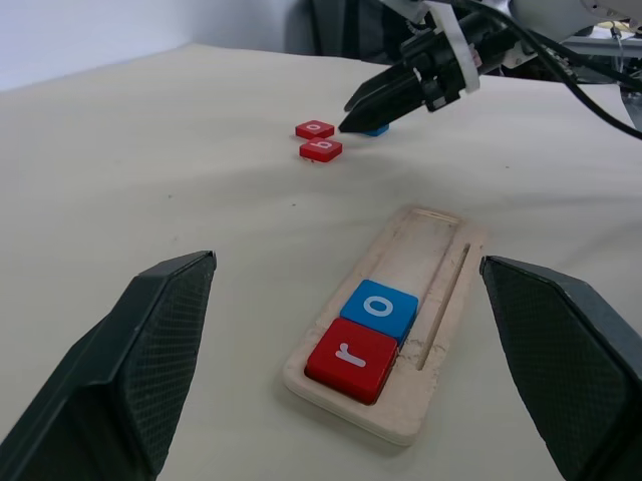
How much distance lies between the spot at (605, 441) and the spot at (453, 347), point to point, in inches? A rough figure will do.

The vector from the spot at (605, 441) to the spot at (453, 347) has a length of 5 inches.

Does the spot at (500, 34) lie beyond 5 inches of the camera? (Y/N)

Y.

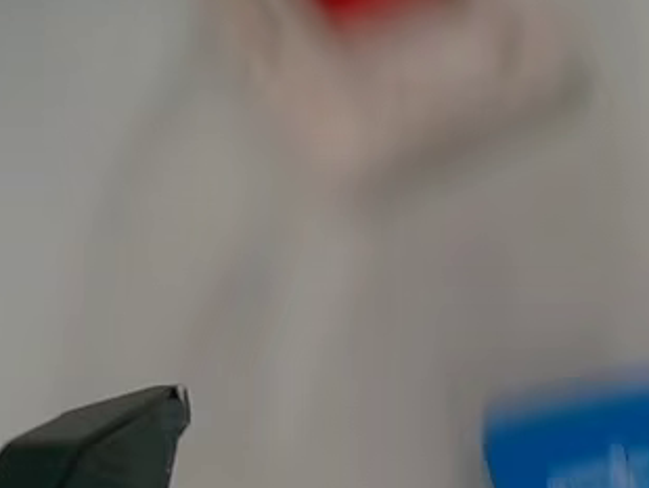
How much distance lies between the spot at (49, 461) and the spot at (346, 5), point to point, in inches? A rough figure will do.

The vector from the spot at (49, 461) to the spot at (346, 5) has a length of 6 inches.

Does the spot at (214, 334) lie beyond 9 inches of the camera? (Y/N)

N.

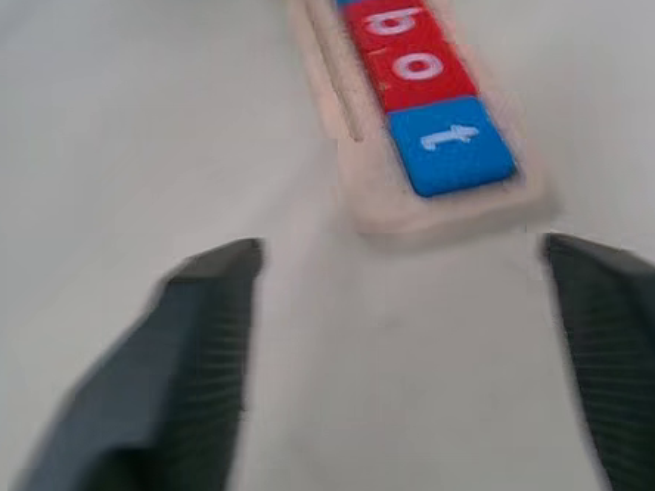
How much distance lies between the spot at (630, 339) and the spot at (491, 77), point to point, in inches? A rough figure will do.

The vector from the spot at (630, 339) to the spot at (491, 77) has a length of 6 inches.

Does the spot at (415, 130) lie beyond 15 inches of the camera? (Y/N)

N.

